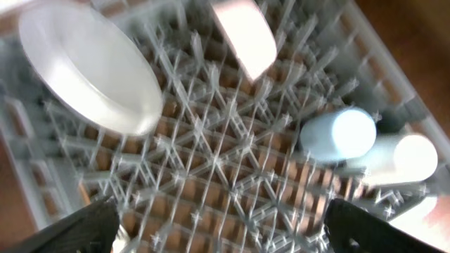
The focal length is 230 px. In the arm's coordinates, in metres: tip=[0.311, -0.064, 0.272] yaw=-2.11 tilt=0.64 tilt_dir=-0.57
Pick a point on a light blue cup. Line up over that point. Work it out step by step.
Light blue cup: at (337, 133)
Where the gripper would land: (219, 183)
Error right in the image ≈ 0.145 m
Error up in the image ≈ 0.065 m
Image right, in the arm's axes = (cos(yaw), sin(yaw)) = (cos(-2.11), sin(-2.11)) = (-0.513, -0.858)
Image up, in the arm's axes = (-sin(yaw), cos(yaw)) = (0.858, -0.513)
Move = error right × image right + error up × image up = 0.145 × (-0.513, -0.858) + 0.065 × (0.858, -0.513) = (-0.019, -0.158) m
Target = tip + move = (0.311, -0.064) + (-0.019, -0.158) = (0.292, -0.222) m
Distance to move = √((-0.019)² + (-0.158)²) = 0.159 m
Lined up before moving (within 0.02 m)? 0.159 ≥ 0.02, so no
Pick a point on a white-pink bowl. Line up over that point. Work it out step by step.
White-pink bowl: at (245, 31)
Where the gripper would land: (219, 183)
Error right in the image ≈ 0.029 m
Error up in the image ≈ 0.187 m
Image right, in the arm's axes = (cos(yaw), sin(yaw)) = (cos(-2.11), sin(-2.11)) = (-0.513, -0.858)
Image up, in the arm's axes = (-sin(yaw), cos(yaw)) = (0.858, -0.513)
Move = error right × image right + error up × image up = 0.029 × (-0.513, -0.858) + 0.187 × (0.858, -0.513) = (0.146, -0.121) m
Target = tip + move = (0.311, -0.064) + (0.146, -0.121) = (0.457, -0.185) m
Distance to move = √(0.146² + (-0.121)²) = 0.190 m
Lined up before moving (within 0.02 m)? 0.190 ≥ 0.02, so no
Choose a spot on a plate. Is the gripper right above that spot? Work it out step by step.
Plate: at (92, 70)
Where the gripper would land: (219, 183)
Error right in the image ≈ -0.130 m
Error up in the image ≈ 0.116 m
Image right, in the arm's axes = (cos(yaw), sin(yaw)) = (cos(-2.11), sin(-2.11)) = (-0.513, -0.858)
Image up, in the arm's axes = (-sin(yaw), cos(yaw)) = (0.858, -0.513)
Move = error right × image right + error up × image up = -0.130 × (-0.513, -0.858) + 0.116 × (0.858, -0.513) = (0.166, 0.052) m
Target = tip + move = (0.311, -0.064) + (0.166, 0.052) = (0.477, -0.012) m
Distance to move = √(0.166² + 0.052²) = 0.174 m
Lined up (within 0.02 m)? 0.174 ≥ 0.02, so no
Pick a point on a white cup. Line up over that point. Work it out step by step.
White cup: at (403, 161)
Where the gripper would land: (219, 183)
Error right in the image ≈ 0.230 m
Error up in the image ≈ 0.031 m
Image right, in the arm's axes = (cos(yaw), sin(yaw)) = (cos(-2.11), sin(-2.11)) = (-0.513, -0.858)
Image up, in the arm's axes = (-sin(yaw), cos(yaw)) = (0.858, -0.513)
Move = error right × image right + error up × image up = 0.230 × (-0.513, -0.858) + 0.031 × (0.858, -0.513) = (-0.091, -0.213) m
Target = tip + move = (0.311, -0.064) + (-0.091, -0.213) = (0.220, -0.277) m
Distance to move = √((-0.091)² + (-0.213)²) = 0.232 m
Lined up before moving (within 0.02 m)? 0.232 ≥ 0.02, so no
